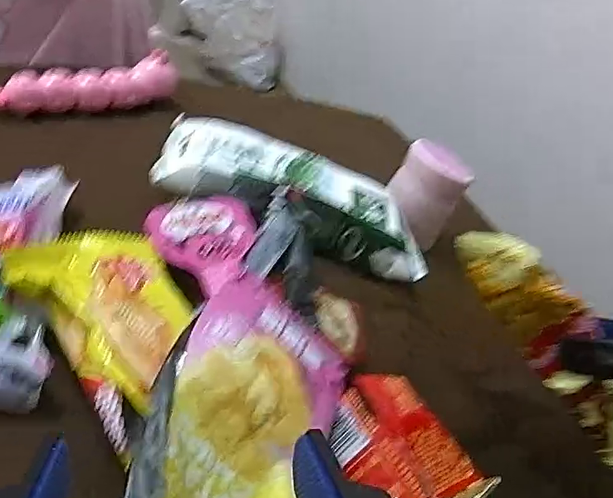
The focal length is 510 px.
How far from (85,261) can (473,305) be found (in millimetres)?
267

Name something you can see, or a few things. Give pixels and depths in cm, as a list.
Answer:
- yellow chip bag [218,483]: 13.6 cm

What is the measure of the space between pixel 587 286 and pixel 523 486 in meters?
0.668

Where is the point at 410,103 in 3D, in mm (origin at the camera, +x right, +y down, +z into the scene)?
(275, -367, 1242)

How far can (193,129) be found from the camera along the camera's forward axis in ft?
1.005

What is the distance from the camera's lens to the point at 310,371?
0.596ft

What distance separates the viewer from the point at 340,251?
0.307 meters

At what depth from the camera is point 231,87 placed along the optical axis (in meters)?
0.472

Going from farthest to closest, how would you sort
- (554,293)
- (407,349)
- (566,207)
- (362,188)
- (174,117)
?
1. (566,207)
2. (174,117)
3. (362,188)
4. (407,349)
5. (554,293)

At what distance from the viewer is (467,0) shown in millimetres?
1028

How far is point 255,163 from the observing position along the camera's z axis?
304 mm

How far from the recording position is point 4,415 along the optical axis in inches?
5.82

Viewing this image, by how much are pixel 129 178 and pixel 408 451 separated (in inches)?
8.43

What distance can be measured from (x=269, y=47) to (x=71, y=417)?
1.823 meters

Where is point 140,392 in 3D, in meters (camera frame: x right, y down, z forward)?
(-0.057, 0.050, 0.165)

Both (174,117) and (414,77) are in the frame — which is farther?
(414,77)

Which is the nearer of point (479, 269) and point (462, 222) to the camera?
point (479, 269)

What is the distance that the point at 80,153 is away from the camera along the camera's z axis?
289mm
